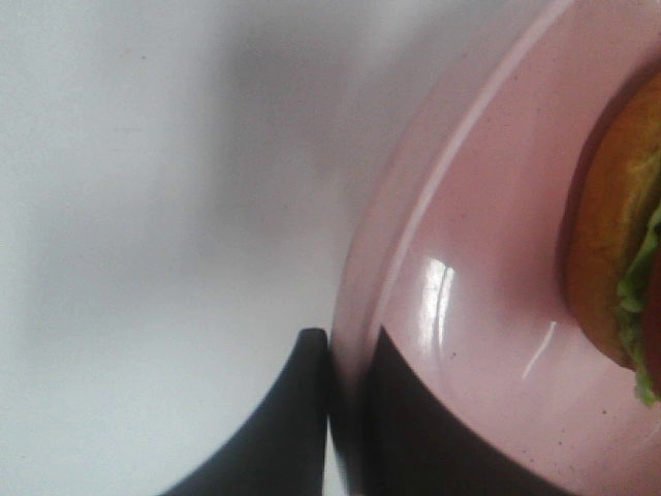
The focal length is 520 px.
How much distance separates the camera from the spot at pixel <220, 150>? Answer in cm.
It's roughly 16 centimeters from the lens.
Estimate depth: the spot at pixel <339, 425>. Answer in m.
It's 0.10 meters away.
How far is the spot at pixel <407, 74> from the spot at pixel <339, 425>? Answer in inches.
That's roughly 5 inches.
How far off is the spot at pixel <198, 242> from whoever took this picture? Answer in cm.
About 16 centimeters.
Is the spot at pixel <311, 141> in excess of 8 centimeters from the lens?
Yes.
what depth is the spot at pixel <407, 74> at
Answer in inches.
The spot at pixel <407, 74> sits about 7 inches away.
